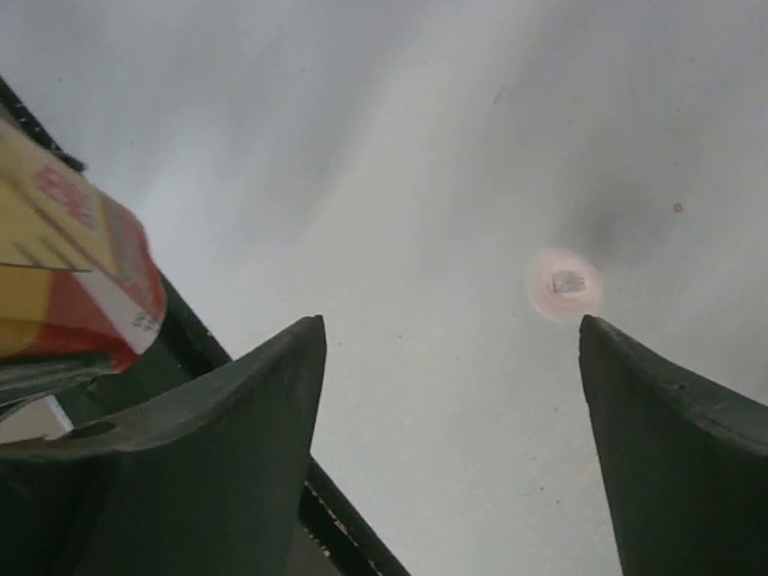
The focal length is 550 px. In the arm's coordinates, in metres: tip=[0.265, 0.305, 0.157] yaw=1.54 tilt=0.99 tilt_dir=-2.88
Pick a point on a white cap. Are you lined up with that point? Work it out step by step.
White cap: at (563, 283)
Going straight down, the gripper lands at: (563, 308)
Error right in the image ~ 0.001 m
Error up in the image ~ 0.013 m
Image right, in the arm's axes = (cos(yaw), sin(yaw)) = (cos(1.54), sin(1.54)) = (0.031, 1.000)
Image up, in the arm's axes = (-sin(yaw), cos(yaw)) = (-1.000, 0.031)
Move = error right * image right + error up * image up = 0.001 * (0.031, 1.000) + 0.013 * (-1.000, 0.031) = (-0.013, 0.001) m
Target = tip + move = (0.265, 0.305) + (-0.013, 0.001) = (0.252, 0.306) m
Distance to move = sqrt((-0.013)**2 + 0.001**2) = 0.013 m
Lined up (within 0.02 m)? 0.013 < 0.02, so yes
